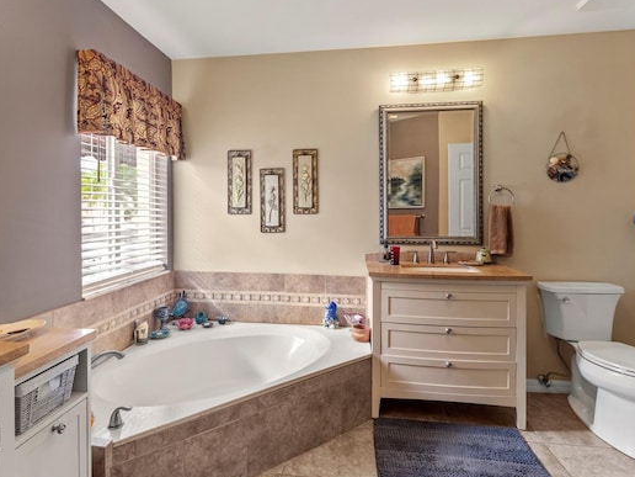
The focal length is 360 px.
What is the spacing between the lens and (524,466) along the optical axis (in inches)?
77.5

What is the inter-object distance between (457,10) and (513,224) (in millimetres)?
1520

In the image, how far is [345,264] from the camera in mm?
2869

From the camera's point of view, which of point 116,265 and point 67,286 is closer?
point 67,286

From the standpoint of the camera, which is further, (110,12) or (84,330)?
(110,12)

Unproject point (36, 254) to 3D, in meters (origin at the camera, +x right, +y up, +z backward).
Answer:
(-1.33, -0.08, -1.60)

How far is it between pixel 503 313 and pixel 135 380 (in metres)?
2.28

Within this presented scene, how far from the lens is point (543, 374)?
281 centimetres

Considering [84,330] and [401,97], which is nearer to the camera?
[84,330]

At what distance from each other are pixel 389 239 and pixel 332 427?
4.50ft

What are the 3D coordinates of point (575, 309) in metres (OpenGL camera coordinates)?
(1.71, -0.48, -2.55)

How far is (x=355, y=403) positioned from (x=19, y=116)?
2345mm

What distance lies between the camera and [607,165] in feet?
8.97

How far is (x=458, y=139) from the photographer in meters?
2.77

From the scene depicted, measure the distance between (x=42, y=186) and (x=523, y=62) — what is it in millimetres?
3206

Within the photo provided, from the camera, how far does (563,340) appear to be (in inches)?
109

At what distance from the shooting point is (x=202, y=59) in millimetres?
2874

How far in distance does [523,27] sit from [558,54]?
36 centimetres

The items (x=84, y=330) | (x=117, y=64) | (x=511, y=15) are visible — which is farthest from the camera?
(x=511, y=15)

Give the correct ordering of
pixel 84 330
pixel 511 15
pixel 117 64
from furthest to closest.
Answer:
pixel 511 15, pixel 117 64, pixel 84 330

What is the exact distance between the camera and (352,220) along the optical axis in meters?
2.85

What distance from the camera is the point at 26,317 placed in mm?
1540

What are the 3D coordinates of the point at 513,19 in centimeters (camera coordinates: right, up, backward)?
(128, 145, -247)
